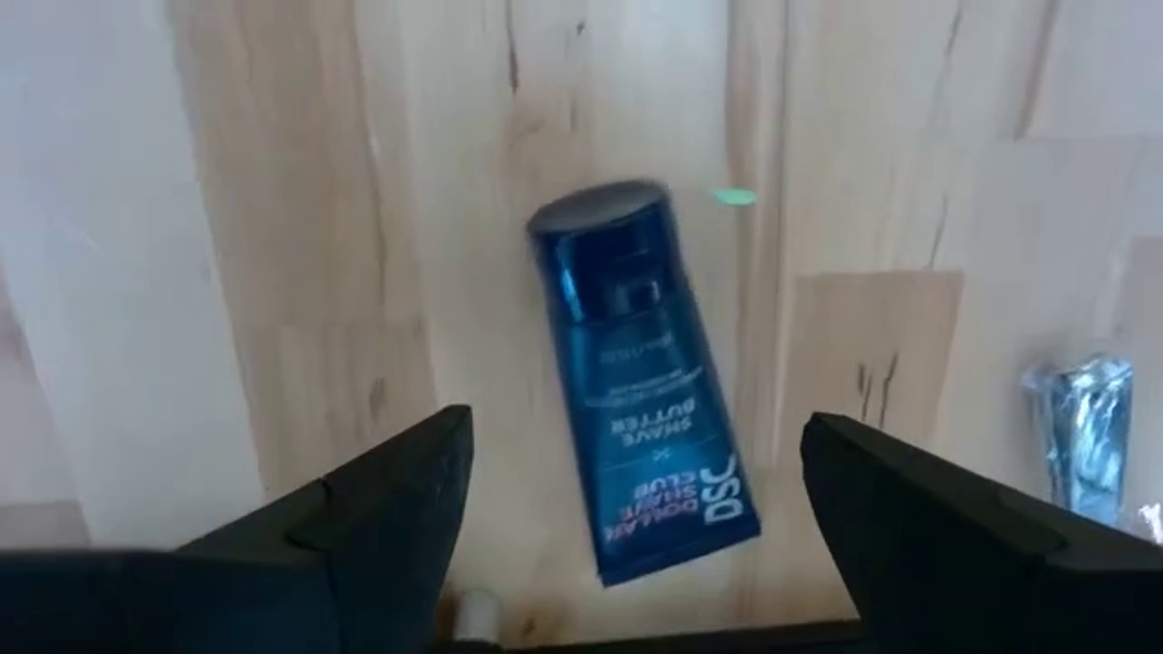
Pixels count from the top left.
Which side of the silvery packet seen at 1089,427 is the blue tube seen at 640,404 not on, right or left? Answer: right
Slicing the image top to bottom at a point between the silvery packet seen at 1089,427 and the blue tube seen at 640,404, would the silvery packet seen at 1089,427 be in the right or left half? Answer: right
